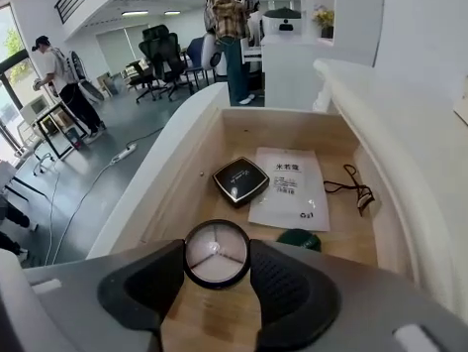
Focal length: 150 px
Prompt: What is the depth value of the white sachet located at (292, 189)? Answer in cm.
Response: 21.0 cm

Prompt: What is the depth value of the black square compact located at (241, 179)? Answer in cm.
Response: 22.0 cm

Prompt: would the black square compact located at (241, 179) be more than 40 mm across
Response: yes

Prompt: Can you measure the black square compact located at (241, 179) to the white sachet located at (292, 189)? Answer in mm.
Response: 79 mm

